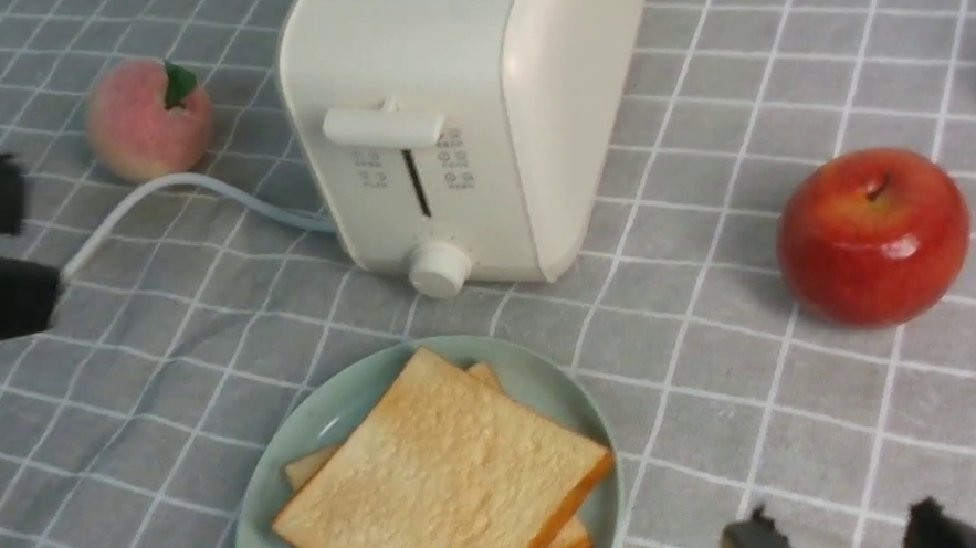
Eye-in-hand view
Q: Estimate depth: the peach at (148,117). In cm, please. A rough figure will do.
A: 62cm
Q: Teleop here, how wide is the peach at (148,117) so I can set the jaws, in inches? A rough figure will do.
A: 3in
